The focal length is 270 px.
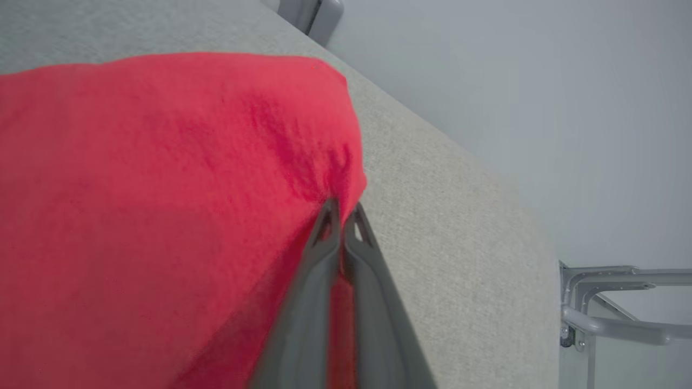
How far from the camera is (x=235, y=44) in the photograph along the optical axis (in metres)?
0.202

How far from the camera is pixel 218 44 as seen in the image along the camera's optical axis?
0.633 feet

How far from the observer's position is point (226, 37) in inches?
7.86

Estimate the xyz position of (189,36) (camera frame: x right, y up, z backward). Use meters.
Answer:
(-0.109, 0.109, -0.183)

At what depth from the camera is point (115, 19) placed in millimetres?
161

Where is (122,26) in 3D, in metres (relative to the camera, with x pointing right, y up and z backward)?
(-0.140, 0.104, -0.161)

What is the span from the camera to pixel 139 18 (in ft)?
0.554

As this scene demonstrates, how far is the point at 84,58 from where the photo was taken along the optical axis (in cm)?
14.4

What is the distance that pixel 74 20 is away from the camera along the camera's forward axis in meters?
0.148

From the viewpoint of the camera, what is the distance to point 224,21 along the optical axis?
20.5 cm

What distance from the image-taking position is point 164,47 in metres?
0.170
